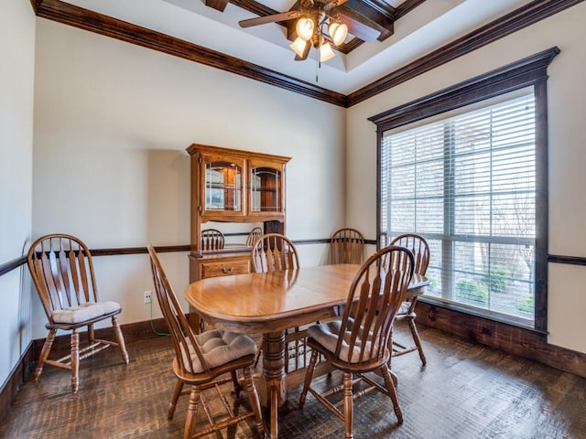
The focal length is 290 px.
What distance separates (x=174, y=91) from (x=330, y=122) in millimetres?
2102

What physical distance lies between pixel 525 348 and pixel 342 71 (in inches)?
131

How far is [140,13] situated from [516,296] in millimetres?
4043

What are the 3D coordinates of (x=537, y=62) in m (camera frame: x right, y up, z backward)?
(1.96, 1.26, -2.32)

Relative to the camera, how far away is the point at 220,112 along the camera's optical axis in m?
3.19

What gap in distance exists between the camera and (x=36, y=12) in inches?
92.0

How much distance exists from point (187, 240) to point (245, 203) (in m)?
0.71

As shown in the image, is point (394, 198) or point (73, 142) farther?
point (394, 198)

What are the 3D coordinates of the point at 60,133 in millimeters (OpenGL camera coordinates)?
(-1941, 716, -2422)

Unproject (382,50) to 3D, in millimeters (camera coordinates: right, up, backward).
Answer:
(945, 1789, -3066)

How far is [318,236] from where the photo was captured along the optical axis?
3.95m

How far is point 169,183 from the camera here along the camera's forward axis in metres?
2.88

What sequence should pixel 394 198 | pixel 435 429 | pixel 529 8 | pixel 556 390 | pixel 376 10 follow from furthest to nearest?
1. pixel 394 198
2. pixel 376 10
3. pixel 529 8
4. pixel 556 390
5. pixel 435 429

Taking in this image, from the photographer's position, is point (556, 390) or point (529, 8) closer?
point (556, 390)

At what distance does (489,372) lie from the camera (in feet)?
7.12

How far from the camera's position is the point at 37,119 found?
2.34m

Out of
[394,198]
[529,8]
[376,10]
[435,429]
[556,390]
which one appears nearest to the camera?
[435,429]

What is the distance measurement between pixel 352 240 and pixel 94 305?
2.99 metres

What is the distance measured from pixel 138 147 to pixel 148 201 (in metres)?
0.52

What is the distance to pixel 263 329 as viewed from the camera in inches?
50.3

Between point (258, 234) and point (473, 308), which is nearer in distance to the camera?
point (473, 308)

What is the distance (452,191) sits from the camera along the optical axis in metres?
2.95

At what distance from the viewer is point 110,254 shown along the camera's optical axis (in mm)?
2588
